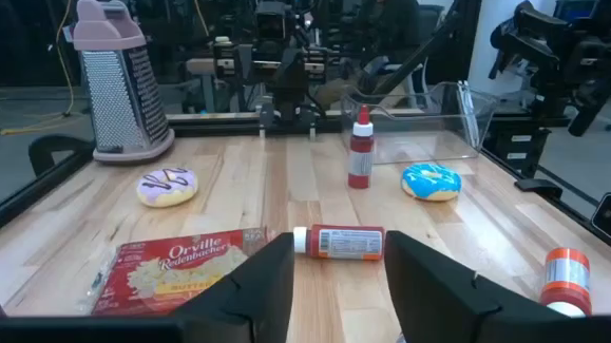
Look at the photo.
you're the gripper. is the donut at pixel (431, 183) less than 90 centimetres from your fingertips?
yes
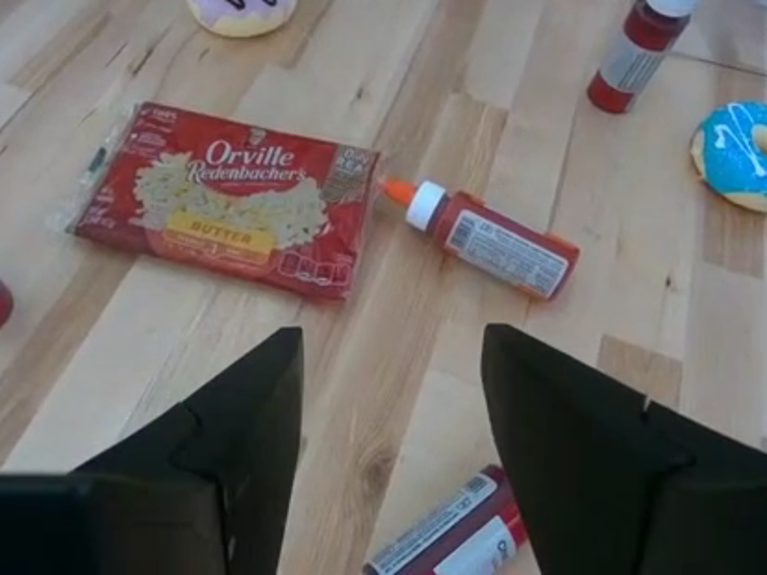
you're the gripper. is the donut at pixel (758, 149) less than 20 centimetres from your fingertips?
no
